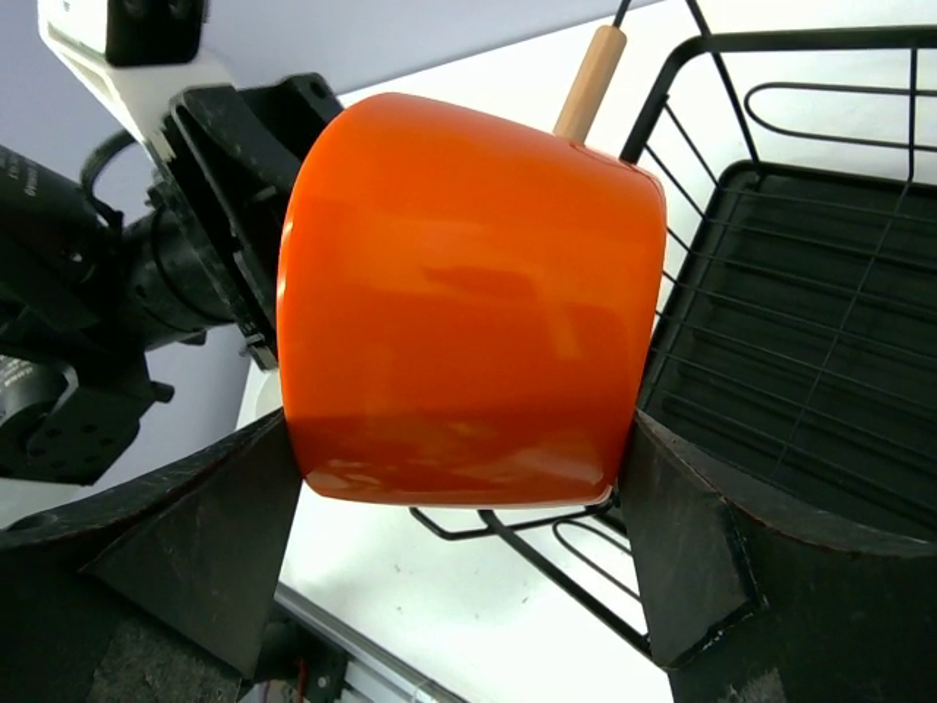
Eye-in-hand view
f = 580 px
Prompt: How wide must the gripper open to fit around the orange bowl located at (x=469, y=295)?
Response: ~7.7 cm

Prompt: Please give distance of the orange bowl located at (x=469, y=295) from the black dish rack located at (x=791, y=295).
Response: ~36.8 cm

